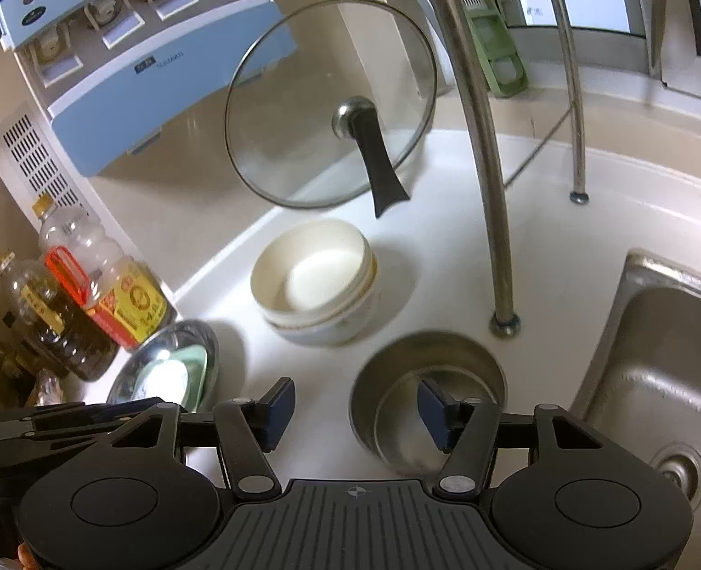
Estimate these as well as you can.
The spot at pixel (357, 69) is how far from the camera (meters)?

Around 0.53 meters.

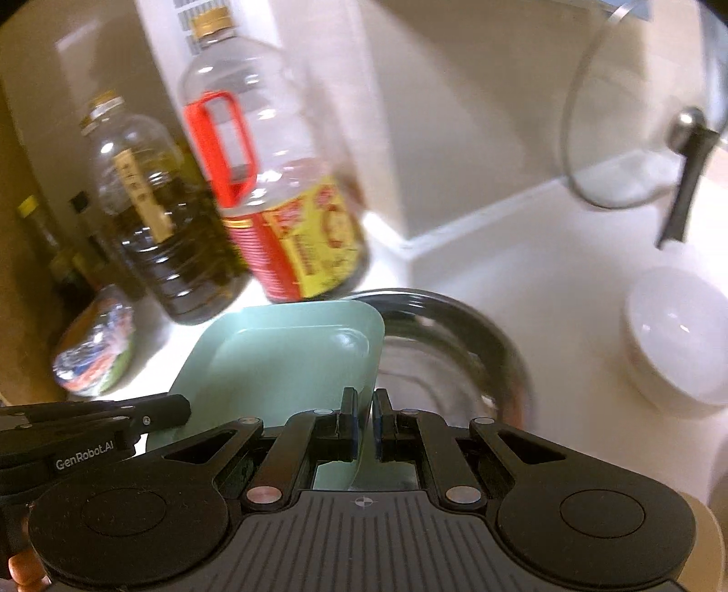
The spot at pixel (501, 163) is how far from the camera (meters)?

Around 0.27 meters.

